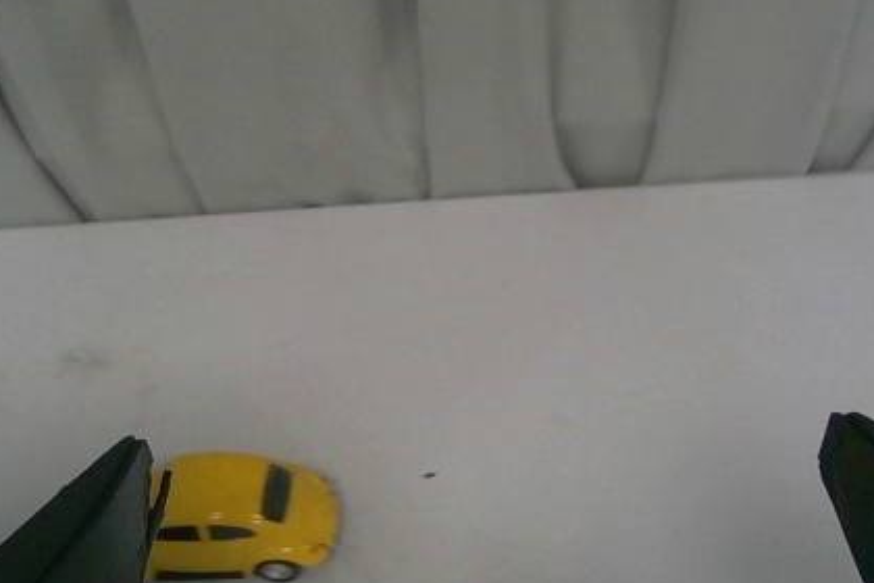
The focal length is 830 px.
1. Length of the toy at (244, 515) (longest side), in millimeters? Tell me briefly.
That's around 68 mm.
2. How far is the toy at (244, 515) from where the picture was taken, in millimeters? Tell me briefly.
Somewhere near 315 mm.
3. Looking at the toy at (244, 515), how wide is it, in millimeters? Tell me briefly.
Something like 48 mm.
